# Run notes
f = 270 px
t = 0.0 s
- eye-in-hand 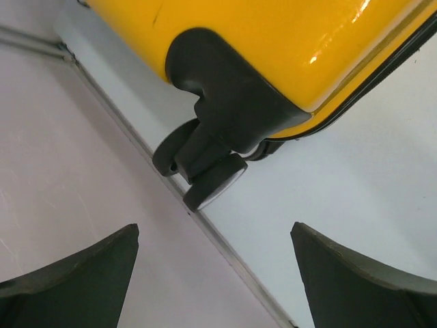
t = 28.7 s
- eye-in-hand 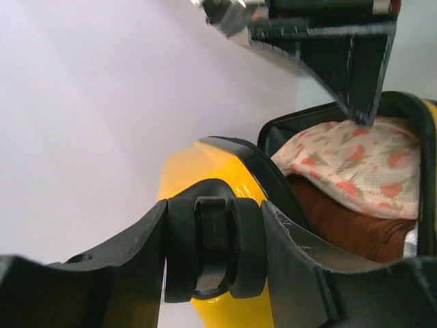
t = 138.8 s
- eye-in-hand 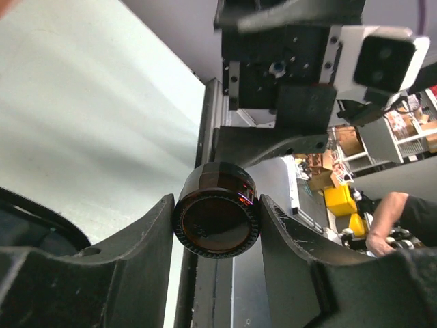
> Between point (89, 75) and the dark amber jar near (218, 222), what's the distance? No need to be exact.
It comes to 48 centimetres.
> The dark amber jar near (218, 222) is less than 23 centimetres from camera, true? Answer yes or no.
Yes.
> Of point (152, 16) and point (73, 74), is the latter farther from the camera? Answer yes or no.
No.
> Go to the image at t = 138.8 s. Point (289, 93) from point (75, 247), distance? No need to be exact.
About 27 centimetres.
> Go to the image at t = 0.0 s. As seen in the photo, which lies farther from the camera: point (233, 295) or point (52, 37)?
Point (52, 37), it's more distant.
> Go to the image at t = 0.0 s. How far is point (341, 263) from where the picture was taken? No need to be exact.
Around 8 centimetres.
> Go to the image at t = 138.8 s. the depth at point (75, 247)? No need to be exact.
That's 29 centimetres.
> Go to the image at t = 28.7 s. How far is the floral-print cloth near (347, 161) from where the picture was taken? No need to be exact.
It's about 33 centimetres away.
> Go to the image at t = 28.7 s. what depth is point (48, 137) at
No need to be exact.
Somewhere near 57 centimetres.
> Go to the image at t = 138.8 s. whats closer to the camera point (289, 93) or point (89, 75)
Pretty sure it's point (289, 93).
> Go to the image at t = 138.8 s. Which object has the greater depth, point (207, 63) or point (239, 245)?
It's point (207, 63).
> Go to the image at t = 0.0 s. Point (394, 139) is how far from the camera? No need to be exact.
Looks like 29 centimetres.
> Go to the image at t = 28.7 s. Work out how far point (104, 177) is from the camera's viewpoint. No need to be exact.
The depth is 63 centimetres.
